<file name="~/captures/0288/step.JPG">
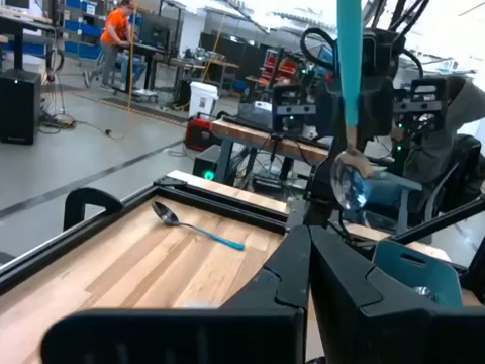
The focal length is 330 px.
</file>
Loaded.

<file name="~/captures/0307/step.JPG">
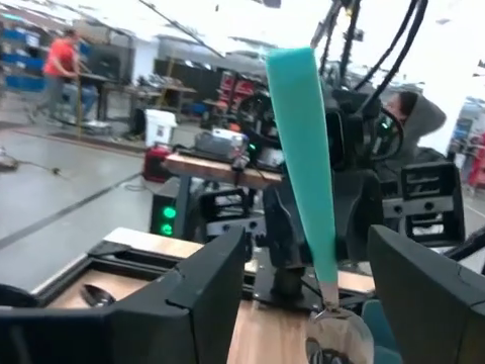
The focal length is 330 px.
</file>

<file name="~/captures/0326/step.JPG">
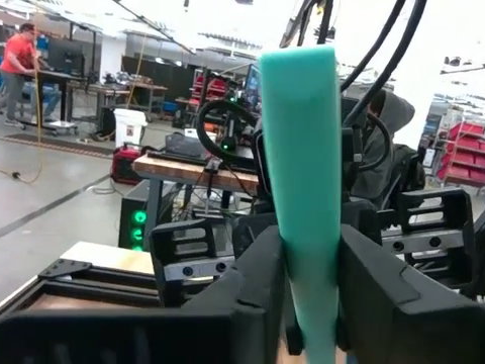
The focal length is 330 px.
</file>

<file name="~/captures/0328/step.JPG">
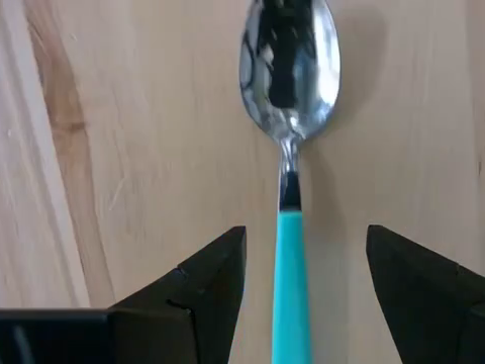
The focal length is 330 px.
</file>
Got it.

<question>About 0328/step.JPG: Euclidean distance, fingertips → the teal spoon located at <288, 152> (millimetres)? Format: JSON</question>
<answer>{"estimate_mm": 42}</answer>
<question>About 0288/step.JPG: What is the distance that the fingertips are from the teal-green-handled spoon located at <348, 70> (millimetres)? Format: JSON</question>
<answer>{"estimate_mm": 192}</answer>
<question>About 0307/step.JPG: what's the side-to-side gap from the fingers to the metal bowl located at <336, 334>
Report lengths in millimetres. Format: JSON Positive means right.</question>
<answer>{"right_mm": 19}</answer>
